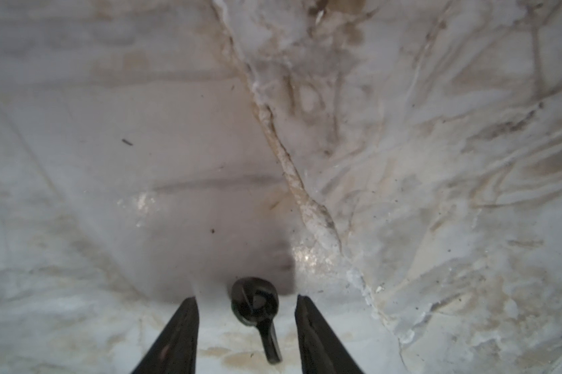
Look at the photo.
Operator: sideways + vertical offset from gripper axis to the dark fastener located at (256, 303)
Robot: right: 4 mm, up: 3 mm
